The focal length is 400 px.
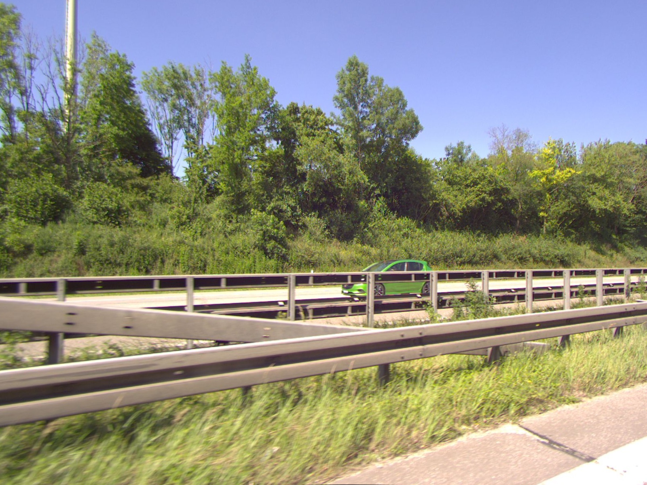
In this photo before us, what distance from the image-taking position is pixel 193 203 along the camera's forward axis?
30130 millimetres

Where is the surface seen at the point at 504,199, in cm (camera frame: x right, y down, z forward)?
(1989, -458, 4251)

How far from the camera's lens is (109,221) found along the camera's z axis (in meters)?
24.2

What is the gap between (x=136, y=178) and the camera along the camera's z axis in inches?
1143

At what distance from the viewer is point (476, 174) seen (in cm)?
4135

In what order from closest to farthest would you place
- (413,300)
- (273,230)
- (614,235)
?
1. (413,300)
2. (273,230)
3. (614,235)

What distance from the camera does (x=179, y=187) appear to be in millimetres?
29204

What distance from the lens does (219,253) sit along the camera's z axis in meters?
25.9

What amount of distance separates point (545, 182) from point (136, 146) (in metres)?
45.4

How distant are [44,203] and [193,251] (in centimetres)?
907

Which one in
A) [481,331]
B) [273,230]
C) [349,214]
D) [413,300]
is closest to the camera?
[481,331]

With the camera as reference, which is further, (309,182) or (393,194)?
(393,194)

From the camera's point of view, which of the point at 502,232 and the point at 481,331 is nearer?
the point at 481,331

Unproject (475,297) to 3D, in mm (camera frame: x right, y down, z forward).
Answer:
(2785, 973, 7101)

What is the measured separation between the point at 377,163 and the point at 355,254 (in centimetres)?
1079

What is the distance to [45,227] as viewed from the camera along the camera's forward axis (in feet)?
77.6

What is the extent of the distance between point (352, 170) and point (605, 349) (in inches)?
1069

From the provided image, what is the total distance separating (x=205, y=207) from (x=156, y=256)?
21.2 ft

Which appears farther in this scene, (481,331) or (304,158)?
(304,158)

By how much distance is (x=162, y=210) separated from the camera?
28224 millimetres

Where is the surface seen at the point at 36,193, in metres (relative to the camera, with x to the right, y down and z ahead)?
(-16.78, -2.75, 24.56)

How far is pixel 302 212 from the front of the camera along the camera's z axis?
34.0m

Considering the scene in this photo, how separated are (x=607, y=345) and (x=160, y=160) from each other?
129 feet
